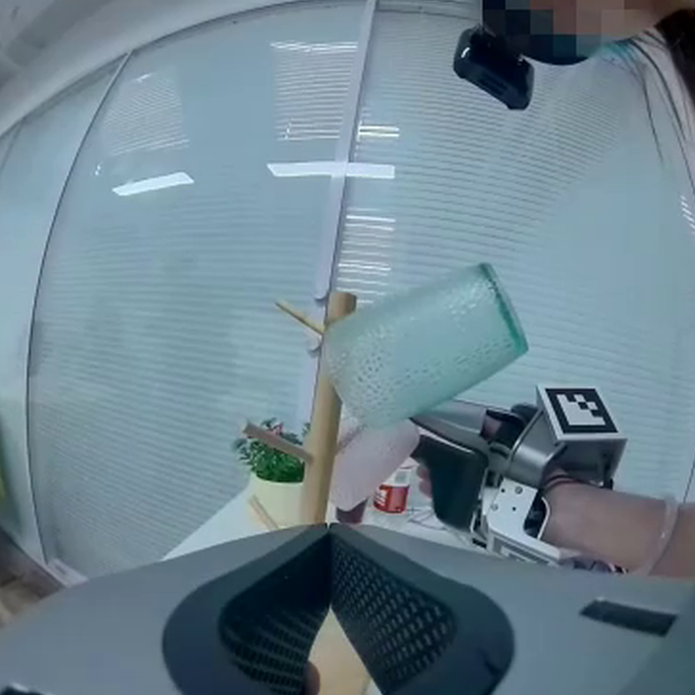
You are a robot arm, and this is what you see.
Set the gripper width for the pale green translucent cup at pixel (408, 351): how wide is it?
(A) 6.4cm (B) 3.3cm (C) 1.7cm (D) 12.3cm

A

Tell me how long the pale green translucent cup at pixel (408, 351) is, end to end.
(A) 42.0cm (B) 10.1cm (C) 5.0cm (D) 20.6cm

B

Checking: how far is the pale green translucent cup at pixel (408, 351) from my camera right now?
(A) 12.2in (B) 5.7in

B

